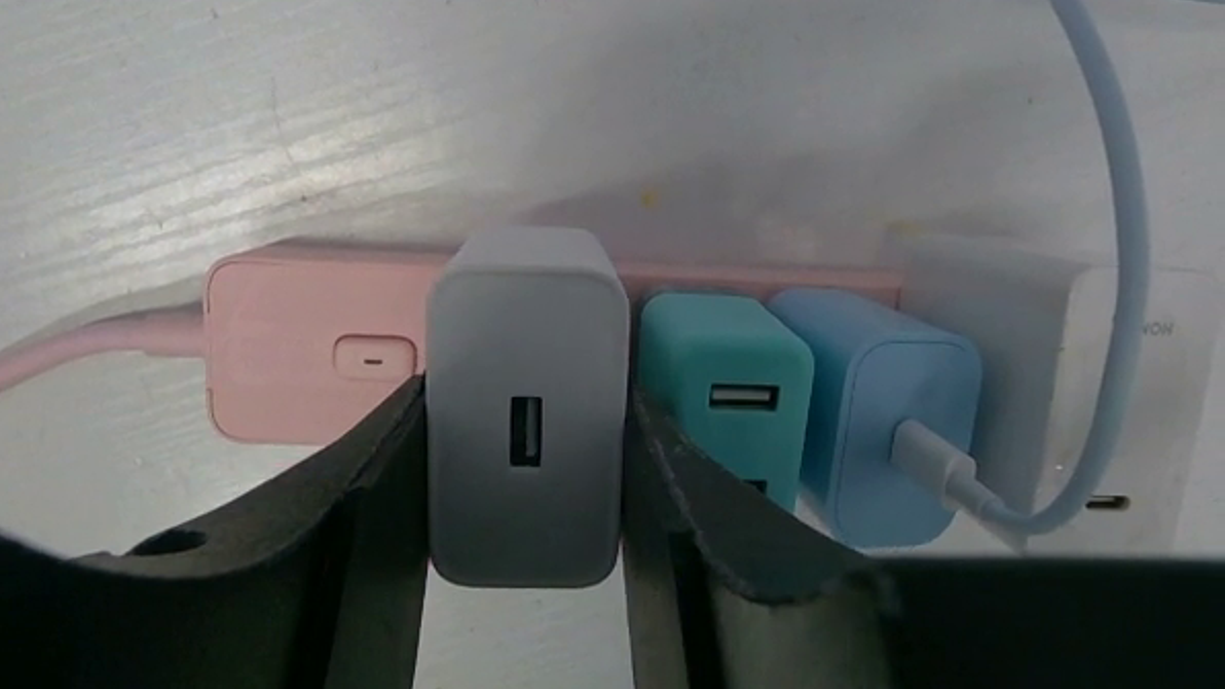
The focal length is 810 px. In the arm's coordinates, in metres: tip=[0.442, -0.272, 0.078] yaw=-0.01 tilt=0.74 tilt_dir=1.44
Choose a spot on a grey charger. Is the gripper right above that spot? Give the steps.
Grey charger: at (529, 313)
Spot straight below the gripper: (532, 399)
Gap right in the image ≈ -0.002 m
Gap up in the image ≈ 0.020 m
Image right, in the arm's axes = (cos(yaw), sin(yaw)) = (cos(-0.01), sin(-0.01)) = (1.000, -0.010)
Image up, in the arm's axes = (-sin(yaw), cos(yaw)) = (0.010, 1.000)
Move = gap right × image right + gap up × image up = -0.002 × (1.000, -0.010) + 0.020 × (0.010, 1.000) = (-0.002, 0.020) m
Goal = tip + move = (0.442, -0.272) + (-0.002, 0.020) = (0.440, -0.252) m
Distance to move = √((-0.002)² + 0.020²) = 0.02010 m
Lined up (within 0.02 m)? 0.02010 ≥ 0.02, so no
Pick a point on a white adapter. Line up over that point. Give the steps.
White adapter: at (1034, 309)
Spot straight below the gripper: (532, 399)
Gap right in the image ≈ 0.088 m
Gap up in the image ≈ 0.019 m
Image right, in the arm's axes = (cos(yaw), sin(yaw)) = (cos(-0.01), sin(-0.01)) = (1.000, -0.010)
Image up, in the arm's axes = (-sin(yaw), cos(yaw)) = (0.010, 1.000)
Move = gap right × image right + gap up × image up = 0.088 × (1.000, -0.010) + 0.019 × (0.010, 1.000) = (0.088, 0.018) m
Goal = tip + move = (0.442, -0.272) + (0.088, 0.018) = (0.530, -0.254) m
Distance to move = √(0.088² + 0.018²) = 0.090 m
Lined up before moving (within 0.02 m)? 0.090 ≥ 0.02, so no
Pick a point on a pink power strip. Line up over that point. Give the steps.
Pink power strip: at (313, 323)
Spot straight below the gripper: (532, 399)
Gap right in the image ≈ -0.047 m
Gap up in the image ≈ 0.009 m
Image right, in the arm's axes = (cos(yaw), sin(yaw)) = (cos(-0.01), sin(-0.01)) = (1.000, -0.010)
Image up, in the arm's axes = (-sin(yaw), cos(yaw)) = (0.010, 1.000)
Move = gap right × image right + gap up × image up = -0.047 × (1.000, -0.010) + 0.009 × (0.010, 1.000) = (-0.047, 0.009) m
Goal = tip + move = (0.442, -0.272) + (-0.047, 0.009) = (0.395, -0.263) m
Distance to move = √((-0.047)² + 0.009²) = 0.048 m
Lined up before moving (within 0.02 m)? 0.048 ≥ 0.02, so no
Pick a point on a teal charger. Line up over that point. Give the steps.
Teal charger: at (724, 369)
Spot straight below the gripper: (532, 399)
Gap right in the image ≈ 0.033 m
Gap up in the image ≈ 0.008 m
Image right, in the arm's axes = (cos(yaw), sin(yaw)) = (cos(-0.01), sin(-0.01)) = (1.000, -0.010)
Image up, in the arm's axes = (-sin(yaw), cos(yaw)) = (0.010, 1.000)
Move = gap right × image right + gap up × image up = 0.033 × (1.000, -0.010) + 0.008 × (0.010, 1.000) = (0.033, 0.008) m
Goal = tip + move = (0.442, -0.272) + (0.033, 0.008) = (0.475, -0.264) m
Distance to move = √(0.033² + 0.008²) = 0.034 m
Lined up before moving (within 0.02 m)? 0.034 ≥ 0.02, so no
